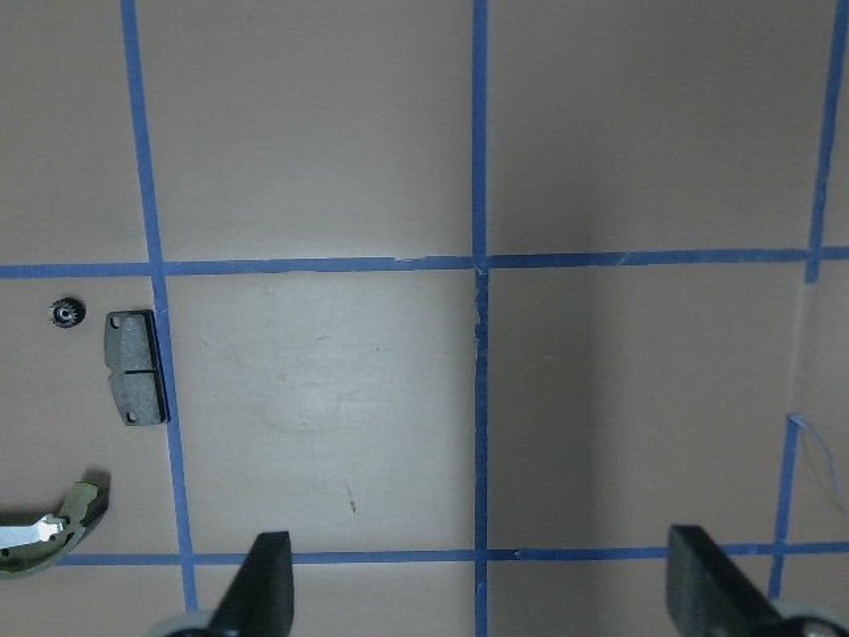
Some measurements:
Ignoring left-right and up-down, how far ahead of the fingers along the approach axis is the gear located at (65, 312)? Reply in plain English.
Along where the gripper points, the separation between its tips and the gear located at (65, 312) is 12.0 inches.
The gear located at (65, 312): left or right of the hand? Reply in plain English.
With the gripper as reference, the gear located at (65, 312) sits to the left.
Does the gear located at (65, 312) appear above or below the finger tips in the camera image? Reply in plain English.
The gear located at (65, 312) appears above the finger tips in the camera image.
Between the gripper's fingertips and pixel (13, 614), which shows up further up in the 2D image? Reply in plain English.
In the 2D image, the gripper's fingertips appear further up.
